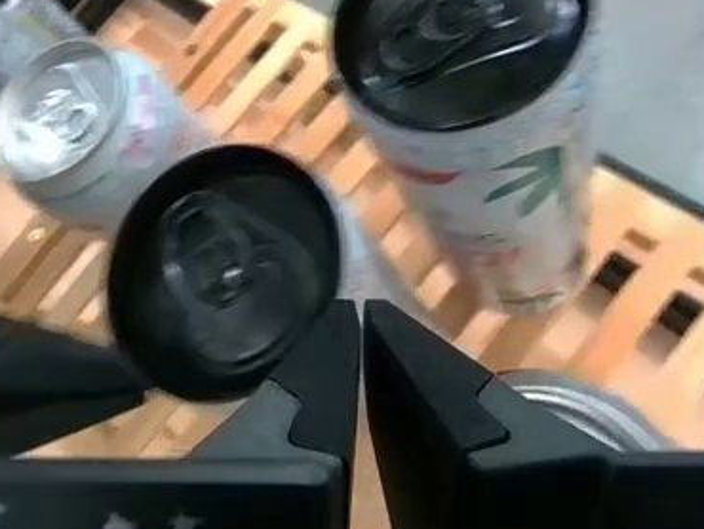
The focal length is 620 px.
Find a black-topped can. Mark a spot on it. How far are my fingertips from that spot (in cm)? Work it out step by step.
Where the fingertips would meet: at (369, 330), depth: about 10.9 cm
Black-topped can: at (223, 271), depth: about 12.6 cm
Forward = object depth - fingertip depth = 12.6 - 10.9 = 1.7 cm
Right of the fingertips: about -2.8 cm
Down from the fingertips: about -0.9 cm
Total distance = sqrt(forward^2 + right^2 + down^2) = sqrt(1.7^2 + (-2.8)^2 + (-0.9)^2) = 3.4 cm
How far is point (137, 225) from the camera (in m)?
0.132
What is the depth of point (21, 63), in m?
0.244
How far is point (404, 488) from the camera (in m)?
0.079
